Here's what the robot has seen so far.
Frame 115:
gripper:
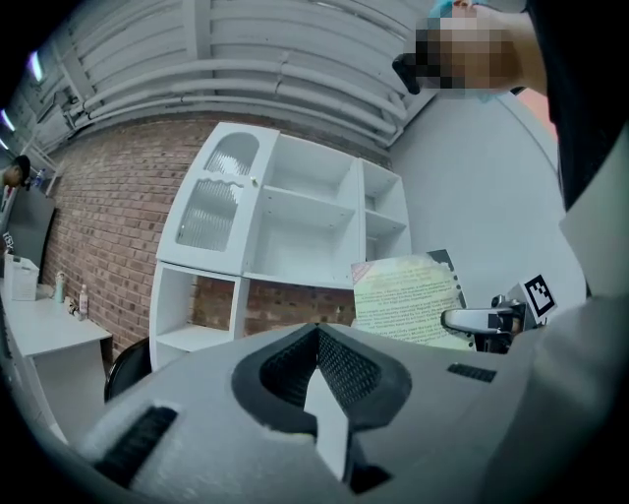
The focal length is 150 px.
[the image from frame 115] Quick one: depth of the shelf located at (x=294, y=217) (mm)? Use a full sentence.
The z-distance from the camera to the shelf located at (x=294, y=217) is 692 mm.

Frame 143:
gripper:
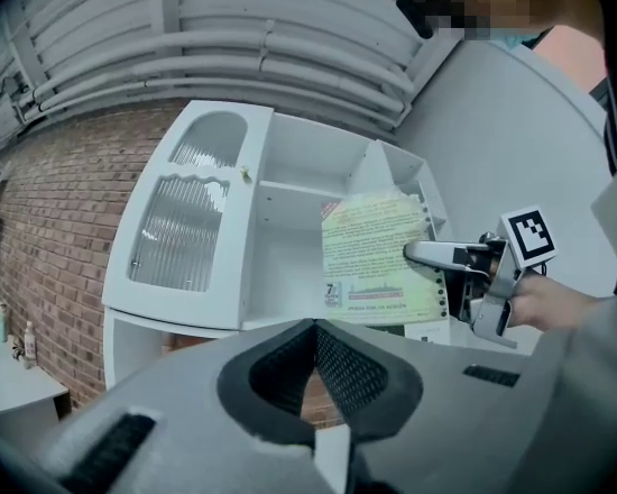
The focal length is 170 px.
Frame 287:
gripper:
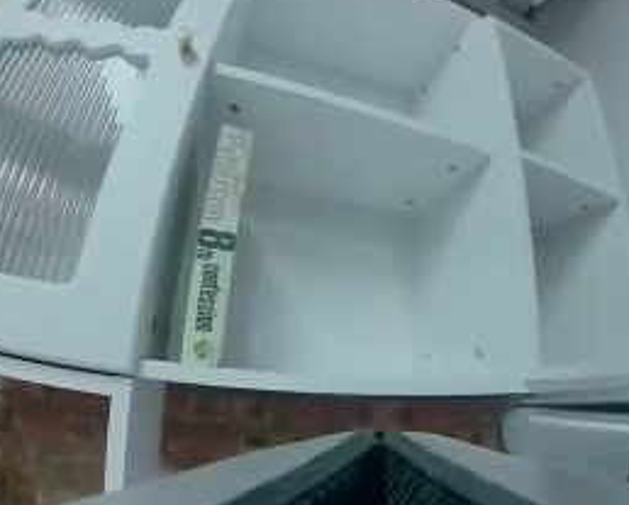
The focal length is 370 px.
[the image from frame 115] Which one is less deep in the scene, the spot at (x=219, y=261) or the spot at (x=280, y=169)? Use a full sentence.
Looking at the spot at (x=219, y=261) and the spot at (x=280, y=169), the camera sits closer to the spot at (x=219, y=261).

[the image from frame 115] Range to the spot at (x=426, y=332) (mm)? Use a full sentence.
The camera's distance to the spot at (x=426, y=332) comes out to 161 mm.

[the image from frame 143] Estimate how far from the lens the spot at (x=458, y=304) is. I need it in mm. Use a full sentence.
The camera is separated from the spot at (x=458, y=304) by 169 mm.

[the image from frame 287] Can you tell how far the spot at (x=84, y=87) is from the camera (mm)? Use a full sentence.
The depth of the spot at (x=84, y=87) is 328 mm.

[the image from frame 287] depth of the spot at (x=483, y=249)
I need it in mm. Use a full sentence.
The z-distance from the camera to the spot at (x=483, y=249) is 461 mm.

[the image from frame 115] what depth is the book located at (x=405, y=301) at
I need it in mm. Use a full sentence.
The z-distance from the camera to the book located at (x=405, y=301) is 191 mm.

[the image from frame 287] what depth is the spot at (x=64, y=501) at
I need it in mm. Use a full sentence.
The spot at (x=64, y=501) has a depth from the camera of 452 mm.

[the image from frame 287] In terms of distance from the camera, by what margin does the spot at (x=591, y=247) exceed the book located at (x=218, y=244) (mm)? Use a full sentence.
Subtracting the depth of the book located at (x=218, y=244) from that of the spot at (x=591, y=247) gives 202 mm.

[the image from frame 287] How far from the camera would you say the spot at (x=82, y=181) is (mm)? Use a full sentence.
The distance from the camera to the spot at (x=82, y=181) is 305 mm.

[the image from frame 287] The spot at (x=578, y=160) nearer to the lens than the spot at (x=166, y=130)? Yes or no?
No

